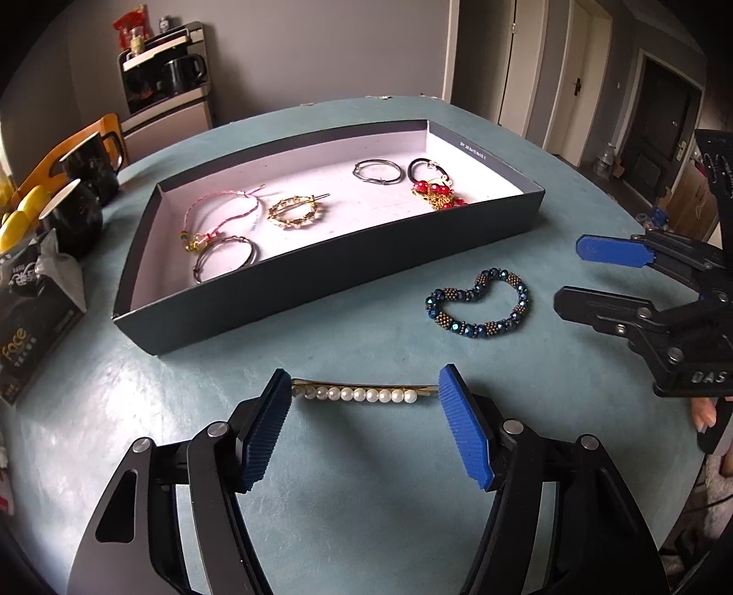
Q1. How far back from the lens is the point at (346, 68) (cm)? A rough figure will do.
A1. Roughly 106cm.

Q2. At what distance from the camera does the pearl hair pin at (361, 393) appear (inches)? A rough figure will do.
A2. Around 5in.

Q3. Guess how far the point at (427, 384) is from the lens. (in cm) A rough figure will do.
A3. Somewhere near 13cm.

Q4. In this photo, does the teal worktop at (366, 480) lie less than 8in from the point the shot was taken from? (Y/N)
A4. Y

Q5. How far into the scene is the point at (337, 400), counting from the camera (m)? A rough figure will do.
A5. That's 0.13m.

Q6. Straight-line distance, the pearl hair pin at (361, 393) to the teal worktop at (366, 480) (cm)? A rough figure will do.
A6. I'd say 4cm.

